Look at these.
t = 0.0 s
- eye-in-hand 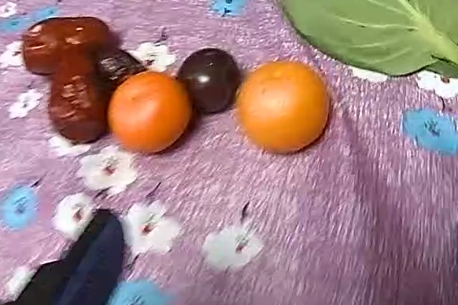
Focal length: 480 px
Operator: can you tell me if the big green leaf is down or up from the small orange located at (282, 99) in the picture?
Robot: Up
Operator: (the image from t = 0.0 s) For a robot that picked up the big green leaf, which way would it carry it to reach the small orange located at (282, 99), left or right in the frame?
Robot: Left
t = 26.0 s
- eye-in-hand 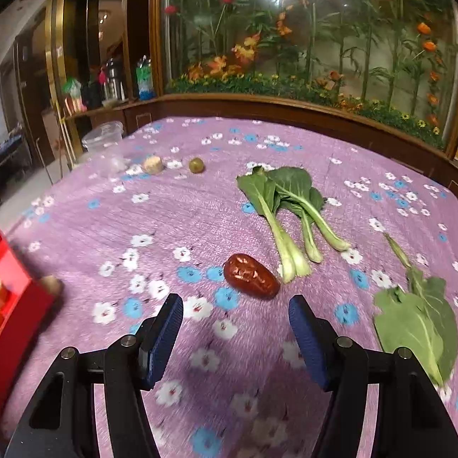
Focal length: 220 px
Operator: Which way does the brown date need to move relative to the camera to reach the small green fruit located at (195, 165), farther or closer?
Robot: Farther
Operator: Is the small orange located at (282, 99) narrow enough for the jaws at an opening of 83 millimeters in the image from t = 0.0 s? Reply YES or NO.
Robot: YES
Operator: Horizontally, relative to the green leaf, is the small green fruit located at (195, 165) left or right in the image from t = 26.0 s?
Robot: Left
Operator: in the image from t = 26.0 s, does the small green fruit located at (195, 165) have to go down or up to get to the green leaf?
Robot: Down
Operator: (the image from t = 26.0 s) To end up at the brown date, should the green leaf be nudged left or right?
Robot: Left
